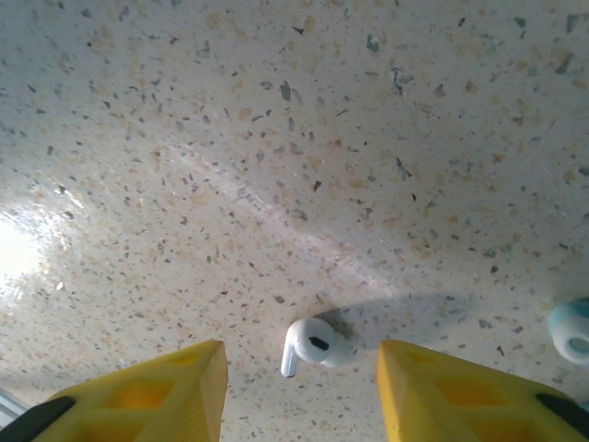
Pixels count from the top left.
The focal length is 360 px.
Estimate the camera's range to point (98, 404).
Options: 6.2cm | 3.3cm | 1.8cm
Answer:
6.2cm
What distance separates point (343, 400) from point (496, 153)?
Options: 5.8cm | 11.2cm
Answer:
11.2cm
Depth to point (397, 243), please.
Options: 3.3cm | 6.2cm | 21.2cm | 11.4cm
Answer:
11.4cm
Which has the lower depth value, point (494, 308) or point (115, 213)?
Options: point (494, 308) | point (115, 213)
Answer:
point (494, 308)
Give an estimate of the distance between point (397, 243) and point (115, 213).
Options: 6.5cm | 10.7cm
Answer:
10.7cm
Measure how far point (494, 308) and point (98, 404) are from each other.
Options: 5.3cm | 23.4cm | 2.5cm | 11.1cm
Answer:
11.1cm
